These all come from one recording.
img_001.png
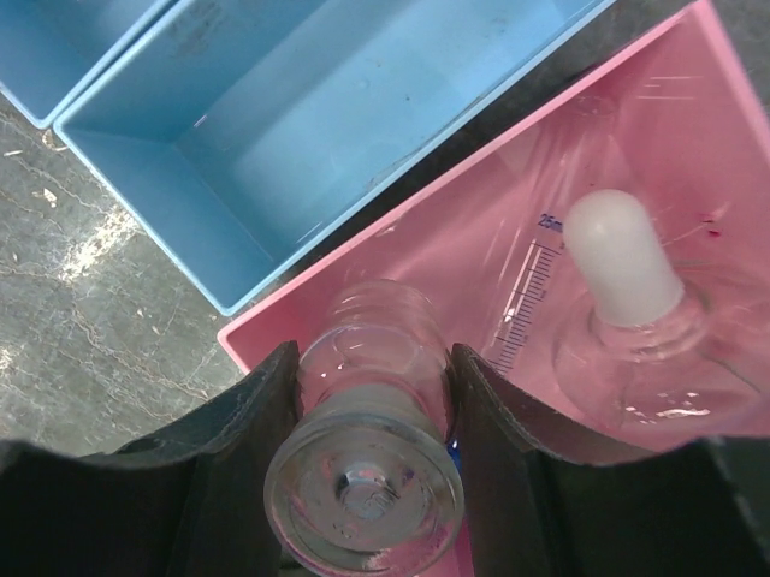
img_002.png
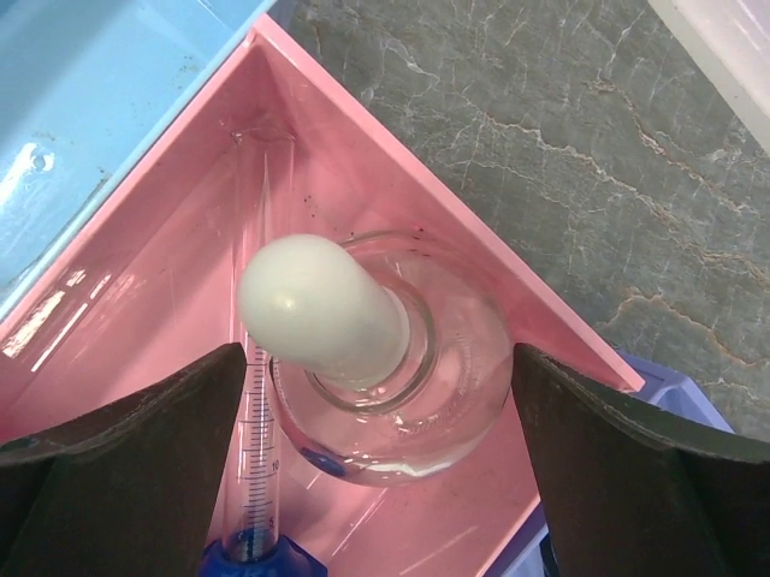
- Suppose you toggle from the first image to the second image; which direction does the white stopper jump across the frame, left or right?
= left
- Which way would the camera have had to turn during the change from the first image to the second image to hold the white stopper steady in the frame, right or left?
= left
